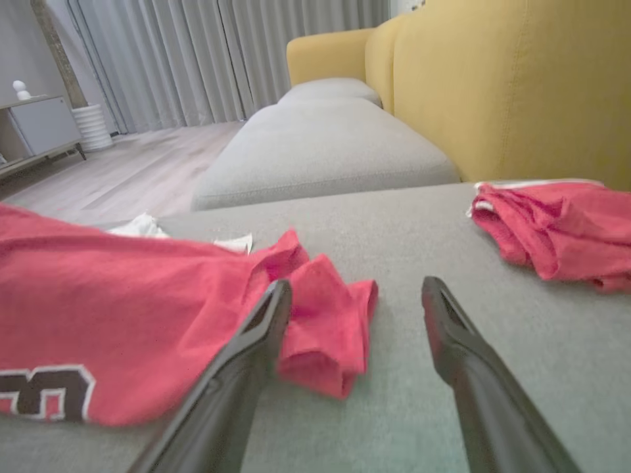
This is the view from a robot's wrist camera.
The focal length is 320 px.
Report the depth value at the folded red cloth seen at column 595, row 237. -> It's 20.6 centimeters away.
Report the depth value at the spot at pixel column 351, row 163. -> It's 65.0 centimeters away.
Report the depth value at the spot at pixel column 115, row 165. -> It's 251.3 centimeters away.
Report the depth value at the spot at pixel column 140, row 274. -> It's 20.4 centimeters away.
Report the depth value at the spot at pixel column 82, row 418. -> It's 18.0 centimeters away.
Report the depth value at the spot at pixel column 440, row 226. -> It's 31.6 centimeters away.
